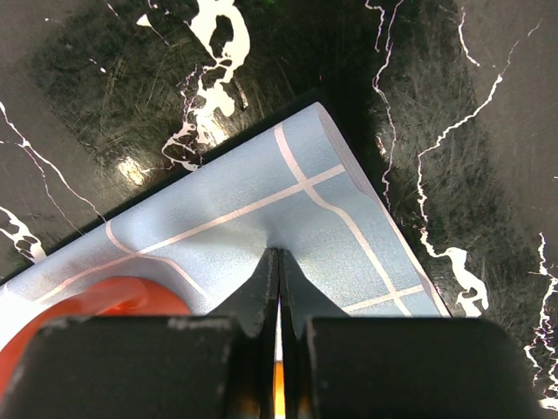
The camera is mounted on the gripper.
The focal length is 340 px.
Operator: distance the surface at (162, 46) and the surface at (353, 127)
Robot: 6.5 cm.
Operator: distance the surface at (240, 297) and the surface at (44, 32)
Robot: 10.1 cm.
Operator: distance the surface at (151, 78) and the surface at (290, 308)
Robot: 8.5 cm.
